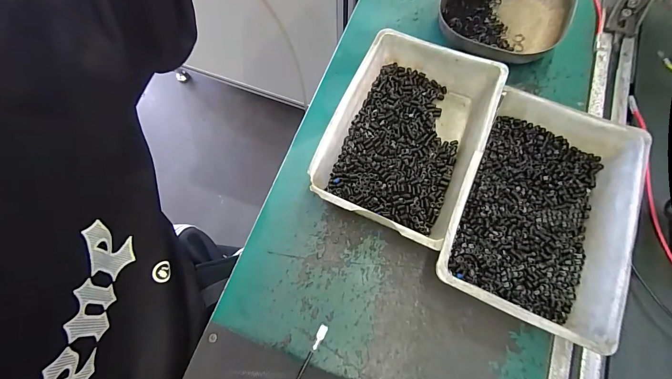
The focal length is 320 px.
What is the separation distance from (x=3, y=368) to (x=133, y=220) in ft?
0.428

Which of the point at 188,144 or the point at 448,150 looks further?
the point at 188,144

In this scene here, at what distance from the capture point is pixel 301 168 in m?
0.355

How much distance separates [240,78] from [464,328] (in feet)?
3.341

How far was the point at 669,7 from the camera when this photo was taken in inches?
16.17

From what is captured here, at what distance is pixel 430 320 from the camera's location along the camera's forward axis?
300 millimetres

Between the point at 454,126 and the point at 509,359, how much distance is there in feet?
0.771

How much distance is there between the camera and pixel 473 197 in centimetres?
30.7

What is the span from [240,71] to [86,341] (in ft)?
3.143

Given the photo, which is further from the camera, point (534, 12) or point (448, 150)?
point (534, 12)

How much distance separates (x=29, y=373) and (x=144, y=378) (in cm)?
12.3

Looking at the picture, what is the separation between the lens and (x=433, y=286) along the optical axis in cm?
31.1

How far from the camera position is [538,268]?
0.294m

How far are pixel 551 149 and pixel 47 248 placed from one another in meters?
0.426

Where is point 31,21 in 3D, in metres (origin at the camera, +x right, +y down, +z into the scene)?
(-0.172, -0.095, 0.182)

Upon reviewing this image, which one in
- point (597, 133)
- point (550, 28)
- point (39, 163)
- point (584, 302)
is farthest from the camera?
point (550, 28)

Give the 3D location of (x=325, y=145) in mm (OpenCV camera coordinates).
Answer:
(-10, -42, 308)

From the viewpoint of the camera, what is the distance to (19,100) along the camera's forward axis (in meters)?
0.183

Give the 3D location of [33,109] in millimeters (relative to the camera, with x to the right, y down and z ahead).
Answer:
(-180, -47, 192)

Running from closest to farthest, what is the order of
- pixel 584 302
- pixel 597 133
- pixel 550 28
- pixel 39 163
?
pixel 39 163 → pixel 584 302 → pixel 597 133 → pixel 550 28

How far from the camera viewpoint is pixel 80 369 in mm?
236

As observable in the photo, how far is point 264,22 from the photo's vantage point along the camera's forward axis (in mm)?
844
